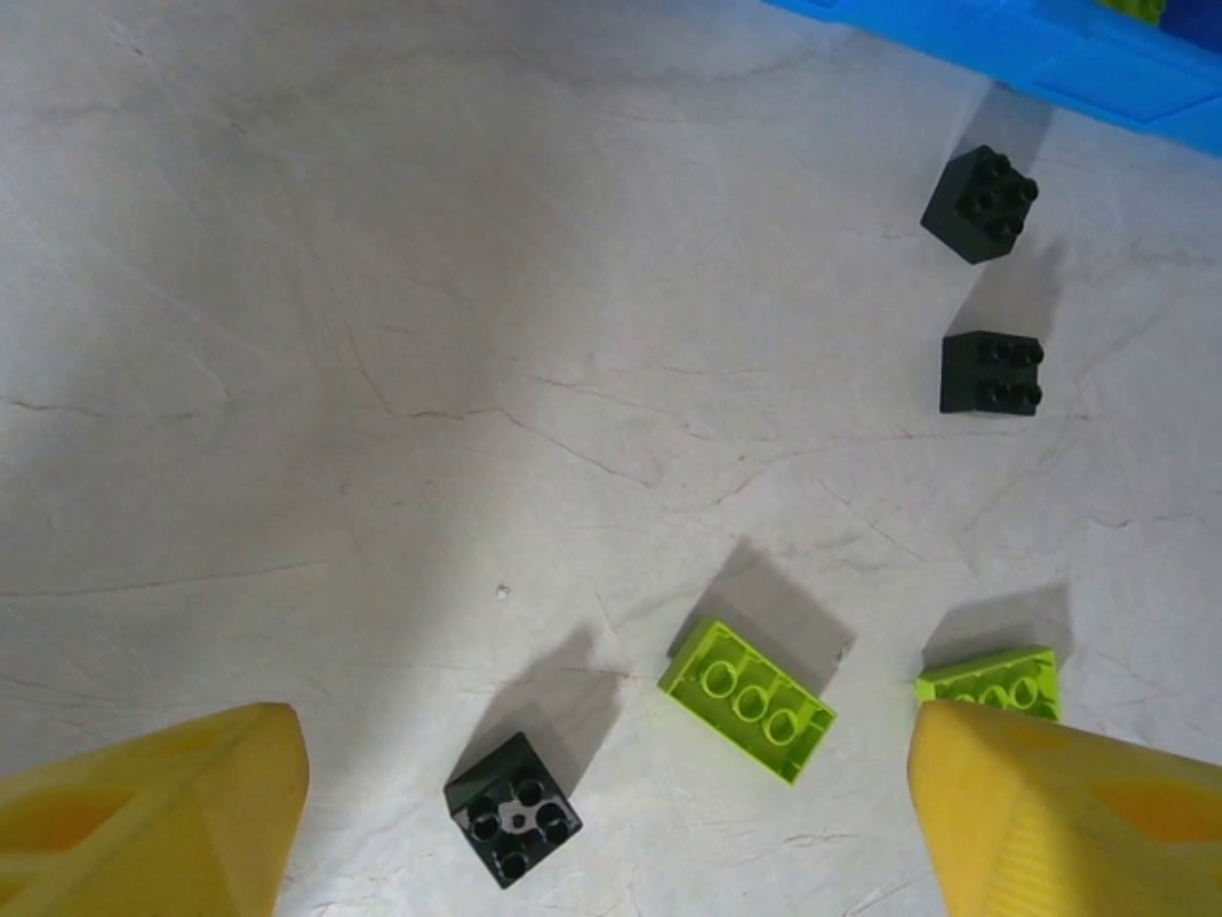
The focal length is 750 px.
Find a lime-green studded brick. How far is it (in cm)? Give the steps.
Location: (718, 677)
Endpoints: (722, 735), (775, 664)
Size in the image = sqrt((775 - 722)^2 + (735 - 664)^2) = 89 px
Actual size ≈ 3.1 cm
Depth = focal length * actual size / size in the image = 750 * 3.1 / 89 = 26.1 cm
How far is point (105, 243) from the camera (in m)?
0.213
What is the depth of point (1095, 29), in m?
0.256
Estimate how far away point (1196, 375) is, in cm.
35.3
